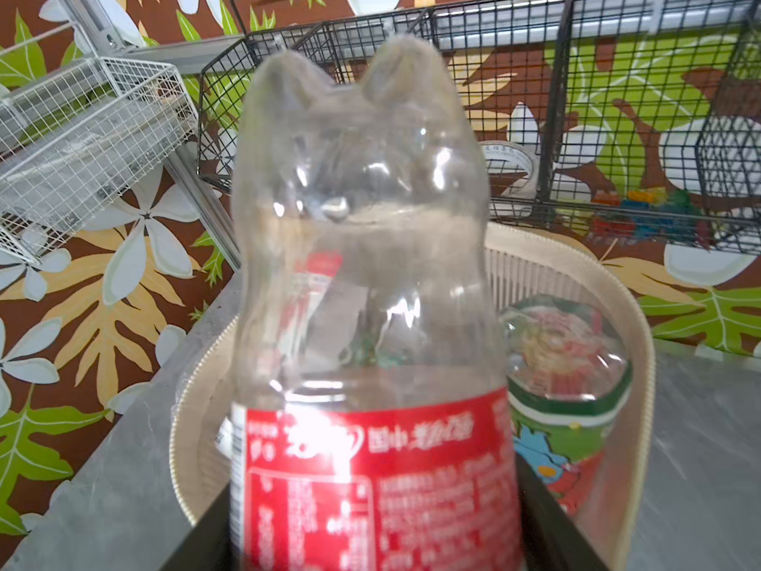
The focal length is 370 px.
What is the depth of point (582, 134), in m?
0.379
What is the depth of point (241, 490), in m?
0.065
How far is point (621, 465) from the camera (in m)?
0.174
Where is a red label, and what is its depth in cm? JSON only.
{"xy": [376, 505], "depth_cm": 5.6}
